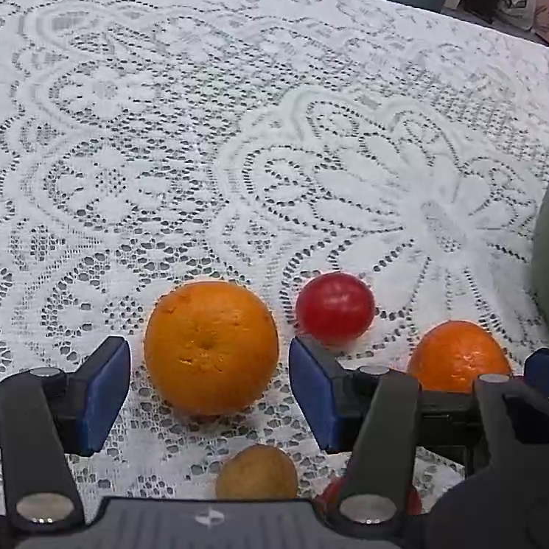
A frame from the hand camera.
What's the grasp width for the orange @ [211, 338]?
~4.5 cm
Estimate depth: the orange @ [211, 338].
~17.2 cm
